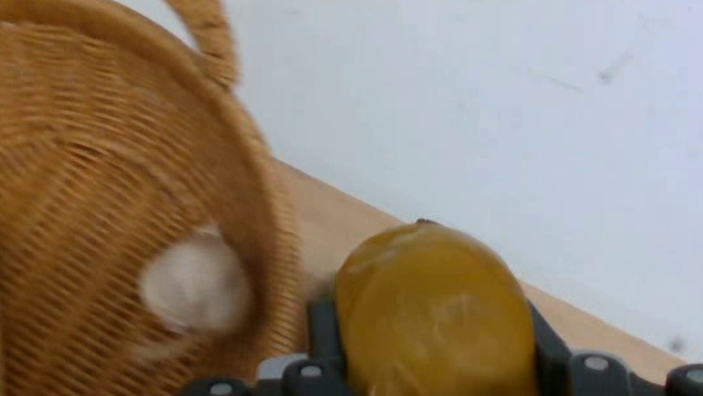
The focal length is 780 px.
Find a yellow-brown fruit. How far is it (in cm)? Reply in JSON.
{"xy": [442, 338], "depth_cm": 15.8}
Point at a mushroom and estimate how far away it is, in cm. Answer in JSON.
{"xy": [195, 286], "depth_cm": 32.0}
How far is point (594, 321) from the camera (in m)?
0.35
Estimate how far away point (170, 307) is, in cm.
32.3
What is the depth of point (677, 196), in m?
0.36
